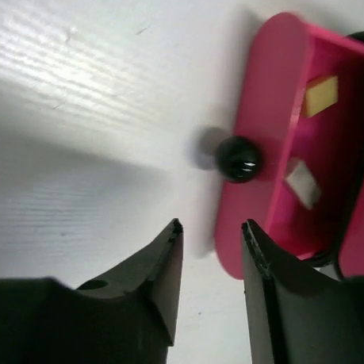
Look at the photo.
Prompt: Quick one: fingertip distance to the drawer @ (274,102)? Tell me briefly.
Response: The separation between the fingertips and the drawer @ (274,102) measures 8.5 centimetres.

